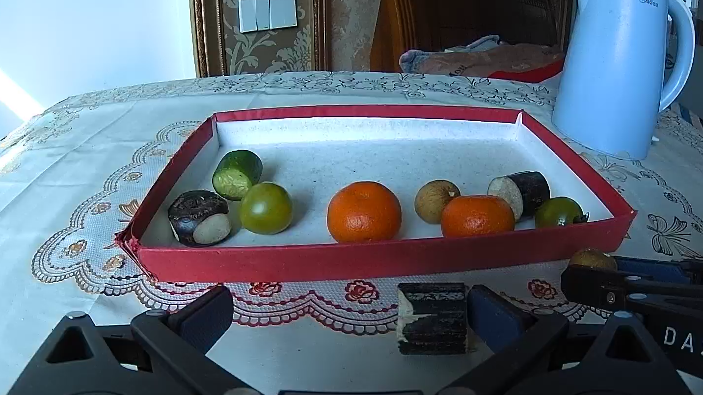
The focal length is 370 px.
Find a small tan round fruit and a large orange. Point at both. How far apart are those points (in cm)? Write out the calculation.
Small tan round fruit: pixel (434, 194), depth ~ 22.9 cm
Large orange: pixel (364, 212), depth ~ 20.4 cm
Difference across the image ~ 4.7 cm
Depth difference = 22.9 - 20.4 = 2.5 cm
Straight-line distance = sqrt(difference across the image**2 + depth difference**2) = sqrt(4.7**2 + 2.5**2) = 5.3 cm
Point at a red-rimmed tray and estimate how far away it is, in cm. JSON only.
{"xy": [311, 149], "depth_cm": 33.6}
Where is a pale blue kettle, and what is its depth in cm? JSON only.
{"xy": [612, 96], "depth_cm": 34.2}
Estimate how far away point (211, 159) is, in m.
0.314
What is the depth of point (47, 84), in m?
0.625
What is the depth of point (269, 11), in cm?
87.9
